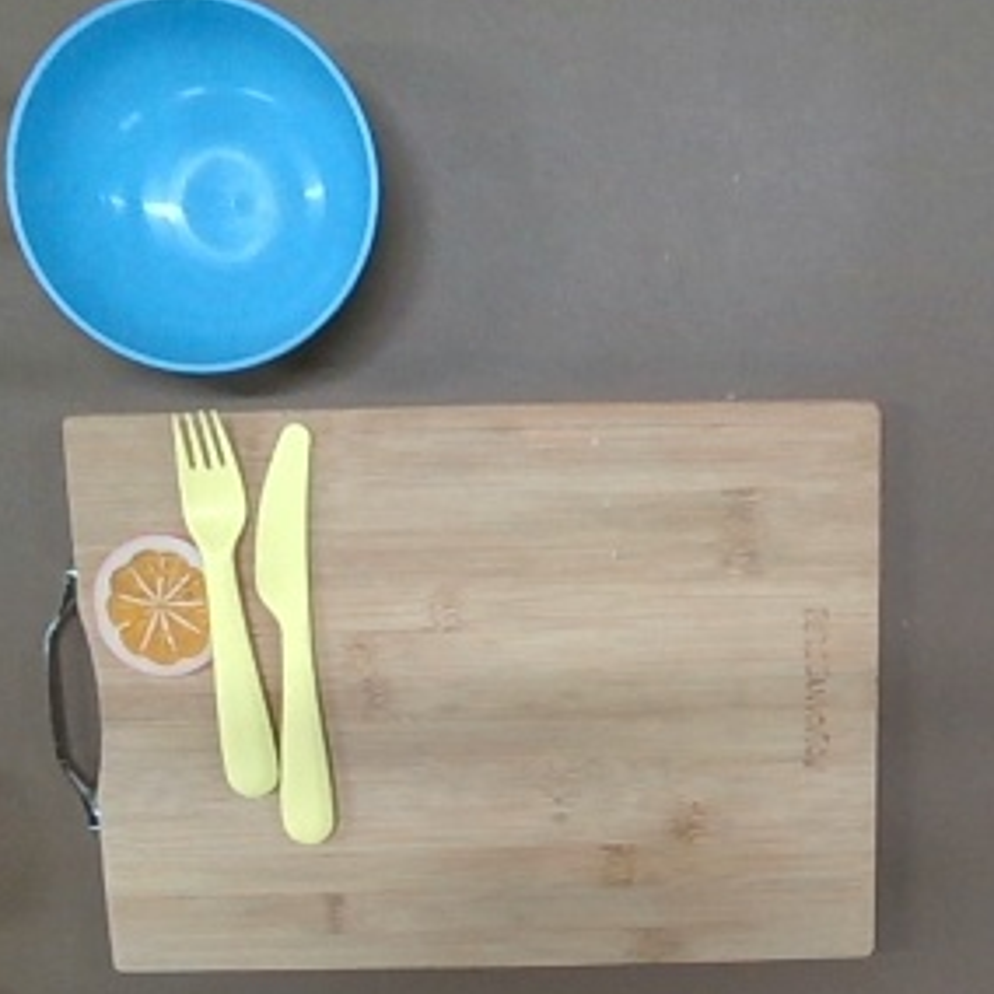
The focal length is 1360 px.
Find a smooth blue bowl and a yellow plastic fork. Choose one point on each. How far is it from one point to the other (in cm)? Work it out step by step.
Smooth blue bowl: pixel (190, 145), depth ~ 52.0 cm
Yellow plastic fork: pixel (211, 495), depth ~ 54.0 cm
Gap in the image plane ~ 13.3 cm
Depth gap = 54.0 - 52.0 = 2.0 cm
Straight-line distance = sqrt(gap in the image plane**2 + depth gap**2) = sqrt(13.3**2 + 2.0**2) = 13.4 cm
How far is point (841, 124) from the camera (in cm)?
53.9
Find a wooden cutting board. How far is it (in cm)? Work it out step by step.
Location: (603, 610)
Edge pixels: (100, 691), (877, 681)
Size in the image = sqrt((877 - 100)**2 + (691 - 681)**2) = 777 px
Real size ~ 32.1 cm
Distance from the camera = focal length * real size / size in the image = 1360 * 32.1 / 777 = 56.2 cm
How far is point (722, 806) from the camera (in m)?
0.572
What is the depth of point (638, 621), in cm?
55.7
